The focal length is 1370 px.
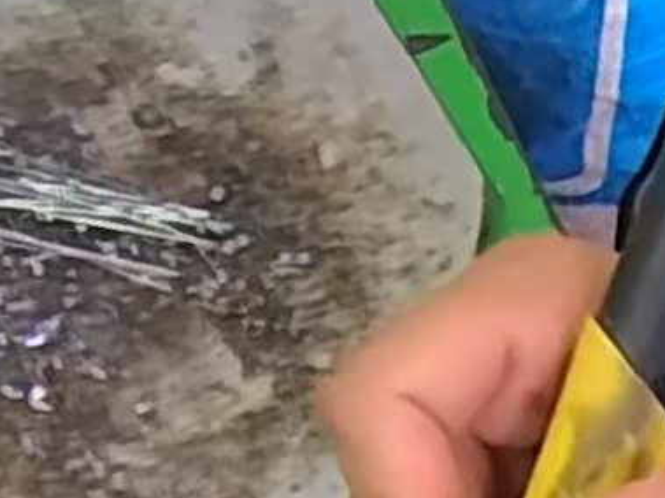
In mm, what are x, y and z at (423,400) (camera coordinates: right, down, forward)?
(14, 22, 205)

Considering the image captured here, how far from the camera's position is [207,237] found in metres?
0.32

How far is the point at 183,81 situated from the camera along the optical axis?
36.6 centimetres

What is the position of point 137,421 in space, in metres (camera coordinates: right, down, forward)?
(-0.040, 0.036, 0.292)

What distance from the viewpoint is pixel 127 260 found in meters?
0.32

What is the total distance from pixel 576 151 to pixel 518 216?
0.48 metres

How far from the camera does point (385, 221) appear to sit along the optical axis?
0.32m

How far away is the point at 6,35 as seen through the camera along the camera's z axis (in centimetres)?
38.9

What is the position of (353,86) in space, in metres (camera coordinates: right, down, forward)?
(0.005, -0.042, 0.355)

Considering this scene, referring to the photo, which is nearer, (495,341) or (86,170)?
(495,341)

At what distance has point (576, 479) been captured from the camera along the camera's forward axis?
7.86 inches

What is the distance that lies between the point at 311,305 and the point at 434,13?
12.0 centimetres

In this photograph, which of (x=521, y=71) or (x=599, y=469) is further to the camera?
(x=521, y=71)

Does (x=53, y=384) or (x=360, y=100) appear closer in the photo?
(x=53, y=384)

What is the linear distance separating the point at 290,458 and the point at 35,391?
0.06m

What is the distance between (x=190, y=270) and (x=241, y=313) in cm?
1.8

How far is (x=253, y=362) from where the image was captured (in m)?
0.30

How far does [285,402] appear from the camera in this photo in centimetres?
29.1

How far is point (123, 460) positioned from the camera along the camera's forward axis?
0.29 metres

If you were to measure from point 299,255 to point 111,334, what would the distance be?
0.149 ft

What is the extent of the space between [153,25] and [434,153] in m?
0.10

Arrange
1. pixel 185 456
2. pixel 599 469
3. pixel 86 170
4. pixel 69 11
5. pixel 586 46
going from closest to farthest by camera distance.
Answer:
pixel 599 469
pixel 185 456
pixel 86 170
pixel 69 11
pixel 586 46

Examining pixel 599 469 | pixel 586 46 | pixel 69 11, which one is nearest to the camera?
pixel 599 469
